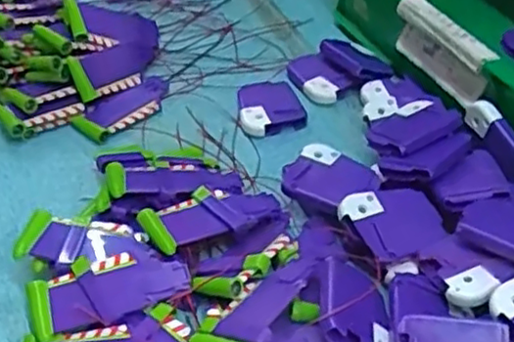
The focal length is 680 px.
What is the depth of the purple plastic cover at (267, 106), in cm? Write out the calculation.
Endpoints: (238, 113), (307, 113)
Real span: about 5.6 cm
Apparent span = 307 - 238 = 69 px
Distance from the camera = focal length * real span / apparent span = 680 * 5.6 / 69 = 55.2 cm
